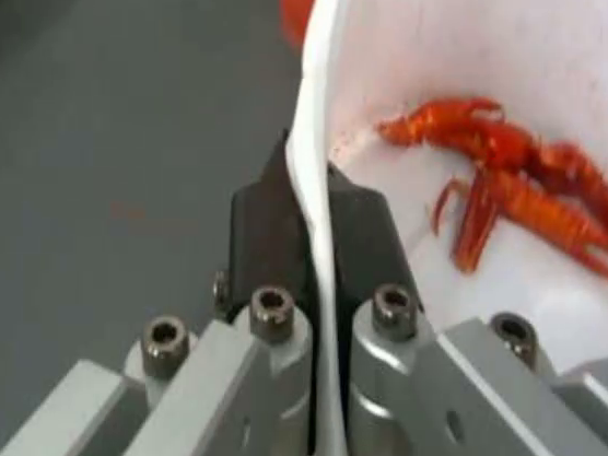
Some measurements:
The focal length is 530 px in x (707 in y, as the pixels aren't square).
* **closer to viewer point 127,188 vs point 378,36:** point 378,36
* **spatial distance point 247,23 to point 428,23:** 14.7 centimeters
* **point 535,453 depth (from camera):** 6.7 centimeters
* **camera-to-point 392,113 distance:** 20.4 centimeters
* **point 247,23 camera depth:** 30.8 centimeters
